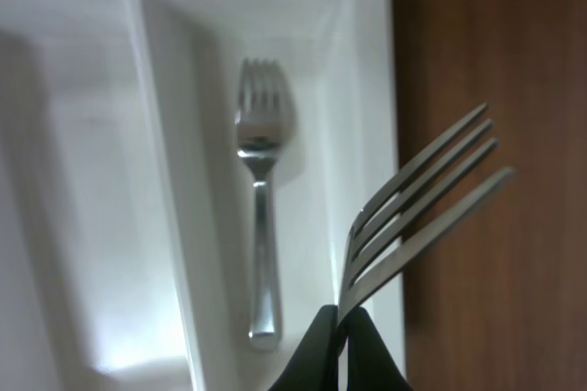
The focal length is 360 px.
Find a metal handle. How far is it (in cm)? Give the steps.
Position in the image: (263, 332)
Endpoints: (264, 178), (264, 349)
Span in pixels = 349 - 178 = 171 px
Physical span: about 12.0 cm
Distance from the camera = focal length * physical span / span in pixels = 360 * 12.0 / 171 = 25.3 cm
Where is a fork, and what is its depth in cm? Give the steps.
Position in the image: (259, 122)
Endpoints: (256, 348), (260, 60)
Span in pixels = sqrt((260 - 256)^2 + (348 - 60)^2) = 288 px
Physical span: about 19.2 cm
Distance from the camera = focal length * physical span / span in pixels = 360 * 19.2 / 288 = 24.0 cm
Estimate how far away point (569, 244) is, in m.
0.309
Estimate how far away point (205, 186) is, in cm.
22.2
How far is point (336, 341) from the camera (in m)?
0.075
